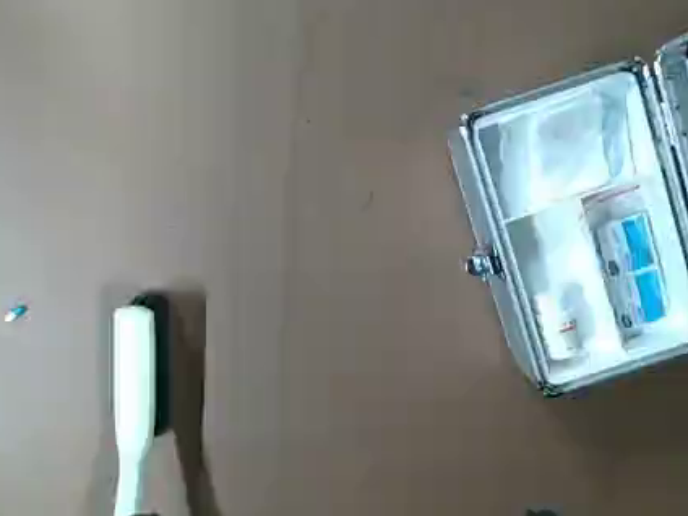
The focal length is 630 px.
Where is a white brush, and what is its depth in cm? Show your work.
Location: (133, 320)
Opposite edges: (113, 417), (154, 418)
Span in the image = sqrt((154 - 113)**2 + (418 - 417)**2) = 41 px
True span ~ 4.0 cm
Distance = focal length * true span / span in the image = 630 * 4.0 / 41 = 61.5 cm
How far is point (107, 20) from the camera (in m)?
0.61
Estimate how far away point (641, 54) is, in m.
0.61
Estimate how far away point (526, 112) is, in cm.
51.1
